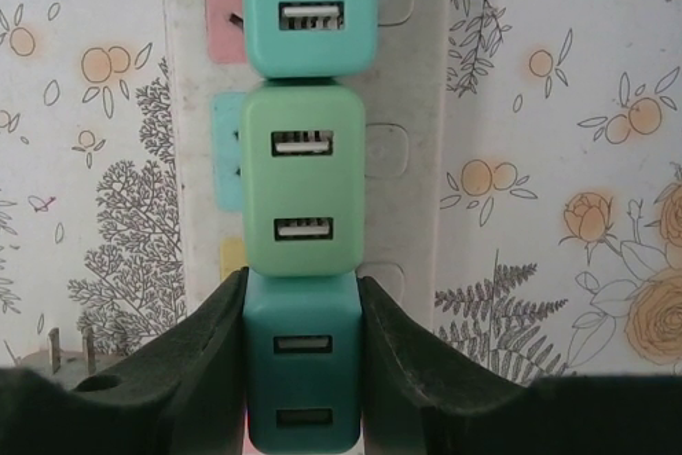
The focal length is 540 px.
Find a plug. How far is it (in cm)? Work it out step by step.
Pixel: (303, 160)
Opposite edges: (302, 85), (302, 275)
Apparent size = 275 − 85 = 190 px
True size ≈ 3.9 cm
Depth = focal length × true size / apparent size = 540 × 3.9 / 190 = 11.1 cm
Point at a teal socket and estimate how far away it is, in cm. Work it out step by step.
Pixel: (303, 322)
Opposite edges: (302, 278), (302, 452)
Apparent size = 452 − 278 = 174 px
True size ≈ 3.9 cm
Depth = focal length × true size / apparent size = 540 × 3.9 / 174 = 12.1 cm
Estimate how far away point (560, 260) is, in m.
0.199
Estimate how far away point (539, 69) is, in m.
0.180
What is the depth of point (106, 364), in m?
0.204
